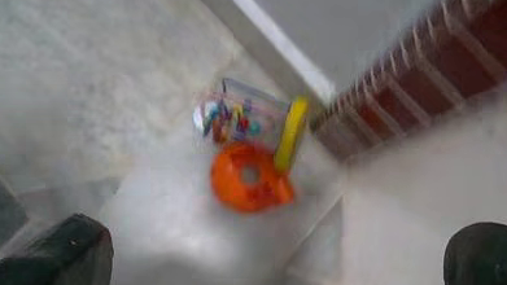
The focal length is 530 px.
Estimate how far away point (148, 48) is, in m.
0.636
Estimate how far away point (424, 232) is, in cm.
65.0
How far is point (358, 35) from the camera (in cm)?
43.0
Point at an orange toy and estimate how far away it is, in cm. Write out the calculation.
Pixel: (247, 180)
Edge pixels: (240, 143), (259, 211)
Size in pixels = sqrt((259 - 240)^2 + (211 - 143)^2) = 71 px
Actual size: about 8.2 cm
Distance = focal length * actual size / size in pixels = 530 * 8.2 / 71 = 61.2 cm
